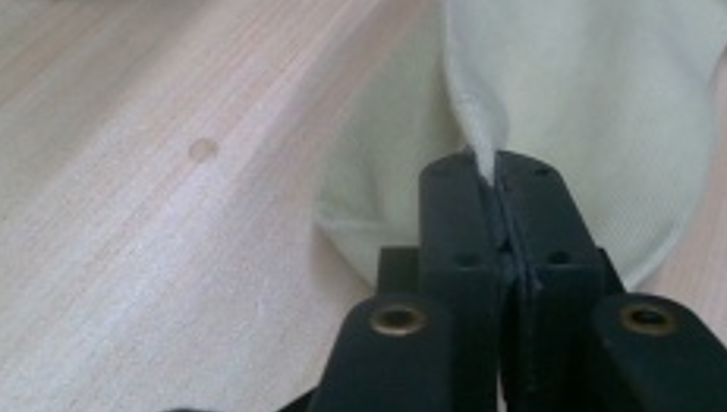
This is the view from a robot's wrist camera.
Is point x=561, y=303 nearer to the camera than point x=687, y=278, or the other way round? point x=561, y=303
How far from the camera would you say point x=240, y=322 is (centimetres)? Just the number. 13.3
Judging from the image, how far is point x=561, y=11 from the sock at x=608, y=26 (centimetres)? Just the number. 1.1
How far does the camera sit from point x=1, y=23 (centimetres)? Just the number. 15.3
Which is the closer of the two, point x=309, y=61 or the sock at x=608, y=26? sock at x=608, y=26
